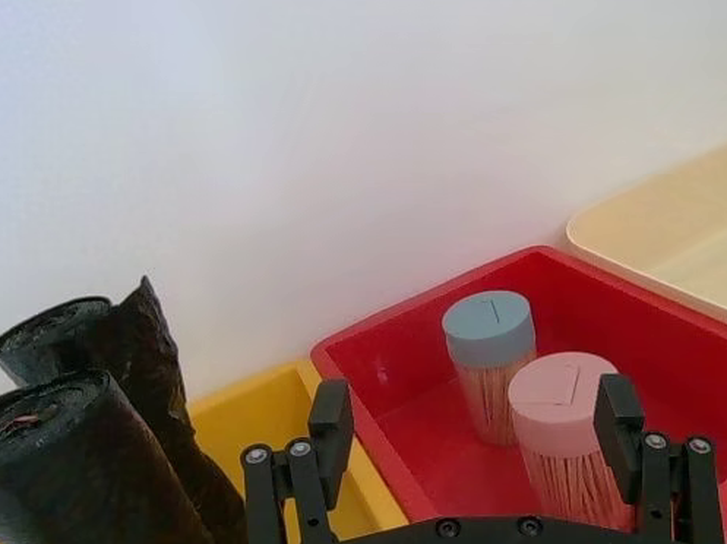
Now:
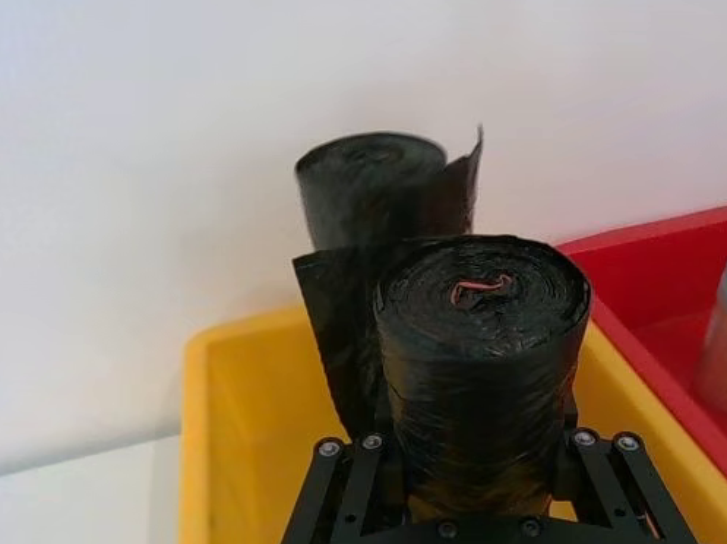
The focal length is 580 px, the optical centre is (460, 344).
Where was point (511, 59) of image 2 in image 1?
[225, 206]
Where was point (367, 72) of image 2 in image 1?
[103, 246]
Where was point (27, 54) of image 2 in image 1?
out of view
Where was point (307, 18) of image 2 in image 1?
[35, 220]
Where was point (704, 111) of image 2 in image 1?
[421, 201]
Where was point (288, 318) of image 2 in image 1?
hidden
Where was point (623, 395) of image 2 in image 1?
hidden
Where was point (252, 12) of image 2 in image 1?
out of view
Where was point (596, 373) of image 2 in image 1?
hidden
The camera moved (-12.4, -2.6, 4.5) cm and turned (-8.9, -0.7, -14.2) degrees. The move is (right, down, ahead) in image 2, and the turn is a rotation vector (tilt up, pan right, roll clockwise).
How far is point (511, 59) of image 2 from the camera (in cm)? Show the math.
Same point in image 1: (225, 206)
Lens distortion: small
Without the rotation = (225, 206) rotated by (8.9, 0.7, 14.2) degrees = (274, 51)
Shift in x = 274 − 511 = -237 px
Pixels from centre = 274 − 460 = -186 px
Depth = (focal length × move right − pixels from centre × move ahead) ÷ shift = (580 × (-12.4) − (-186) × 4.5) ÷ (-237) = (-7192 − (-837)) ÷ (-237) = -6355 ÷ (-237) = 26.8 cm
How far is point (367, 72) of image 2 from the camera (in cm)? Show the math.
Same point in image 1: (103, 246)
Lens distortion: small
Without the rotation = (103, 246) rotated by (8.9, 0.7, 14.2) degrees = (142, 63)
Shift in x = 142 − 367 = -225 px
Pixels from centre = 142 − 460 = -318 px
Depth = (focal length × move right − pixels from centre × move ahead) ÷ shift = (580 × (-12.4) − (-318) × 4.5) ÷ (-225) = (-7192 − (-1431)) ÷ (-225) = -5761 ÷ (-225) = 25.6 cm
